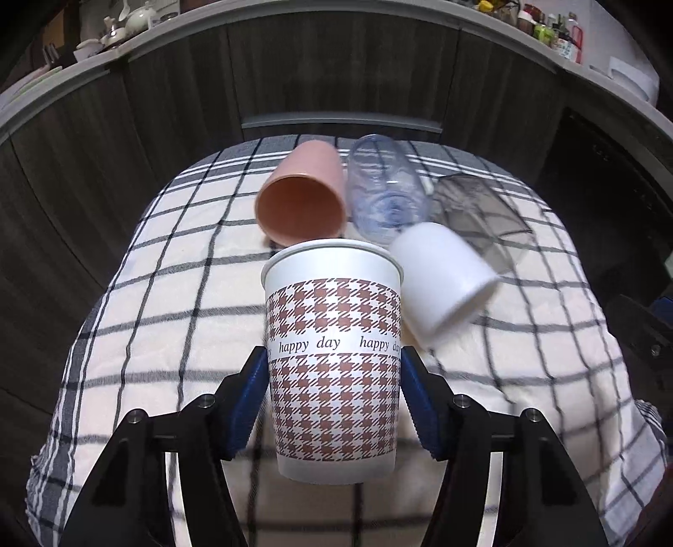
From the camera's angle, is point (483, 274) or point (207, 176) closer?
point (483, 274)

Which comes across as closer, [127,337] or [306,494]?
[306,494]

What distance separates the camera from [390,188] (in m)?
0.189

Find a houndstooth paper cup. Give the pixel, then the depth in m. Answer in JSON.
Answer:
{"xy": [334, 358], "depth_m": 0.086}

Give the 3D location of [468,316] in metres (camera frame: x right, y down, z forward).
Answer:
(0.090, 0.021, 0.157)

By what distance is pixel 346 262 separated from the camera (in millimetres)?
98

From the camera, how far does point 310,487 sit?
115 mm

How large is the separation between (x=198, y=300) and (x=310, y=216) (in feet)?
0.395

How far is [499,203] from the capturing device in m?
0.193

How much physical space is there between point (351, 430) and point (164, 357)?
0.156 meters

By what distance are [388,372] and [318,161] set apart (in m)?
0.176

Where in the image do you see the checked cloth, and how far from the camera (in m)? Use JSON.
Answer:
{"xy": [147, 316], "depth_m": 0.178}

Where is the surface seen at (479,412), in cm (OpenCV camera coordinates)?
(4.6, 4.0, 6.5)

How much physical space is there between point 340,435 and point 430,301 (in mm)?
87

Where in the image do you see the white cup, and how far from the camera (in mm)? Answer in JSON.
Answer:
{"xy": [442, 277], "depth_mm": 133}

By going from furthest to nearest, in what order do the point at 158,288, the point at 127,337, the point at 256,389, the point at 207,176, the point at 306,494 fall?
the point at 207,176 → the point at 158,288 → the point at 127,337 → the point at 306,494 → the point at 256,389

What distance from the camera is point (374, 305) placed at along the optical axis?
0.317 ft

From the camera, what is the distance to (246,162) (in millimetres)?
327

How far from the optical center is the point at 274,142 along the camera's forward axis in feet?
1.215

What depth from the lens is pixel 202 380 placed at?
152 millimetres
